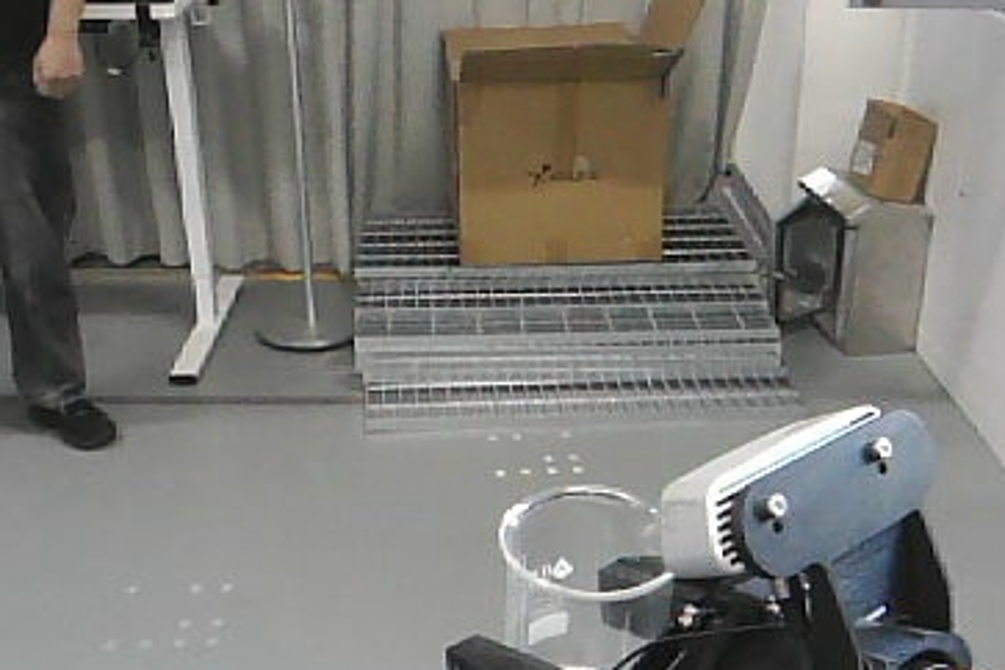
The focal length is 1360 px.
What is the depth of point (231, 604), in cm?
233.3
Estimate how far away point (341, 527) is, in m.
2.523
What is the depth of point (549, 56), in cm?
305.6
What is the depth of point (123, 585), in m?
2.370
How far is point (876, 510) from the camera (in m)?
0.346
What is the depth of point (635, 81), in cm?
312.4
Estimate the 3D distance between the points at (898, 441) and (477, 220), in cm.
291.7
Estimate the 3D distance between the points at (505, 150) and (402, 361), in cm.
54.4
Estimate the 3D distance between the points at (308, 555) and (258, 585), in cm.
13.3
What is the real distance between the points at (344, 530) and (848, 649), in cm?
221.9
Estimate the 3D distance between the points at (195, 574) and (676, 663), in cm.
217.0
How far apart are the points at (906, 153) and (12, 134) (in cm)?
200.1
